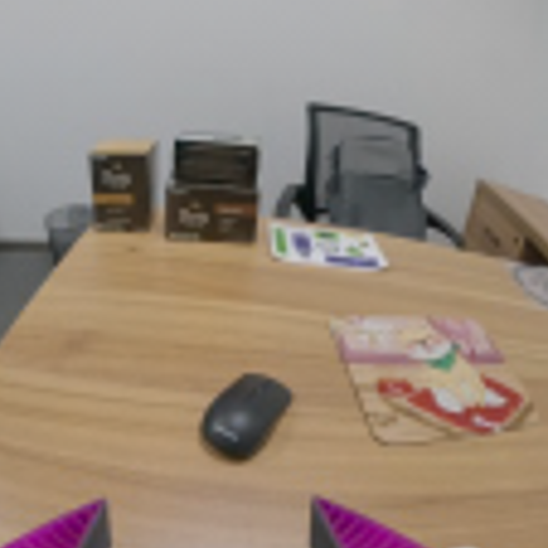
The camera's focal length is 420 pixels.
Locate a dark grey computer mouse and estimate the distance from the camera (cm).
249,414, 36.3 centimetres
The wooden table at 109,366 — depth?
42.9 centimetres.
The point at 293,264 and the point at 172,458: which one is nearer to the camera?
The point at 172,458, it seems.
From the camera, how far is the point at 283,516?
Somewhere near 31.0 centimetres.
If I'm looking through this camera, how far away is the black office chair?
Estimated at 135.7 centimetres.
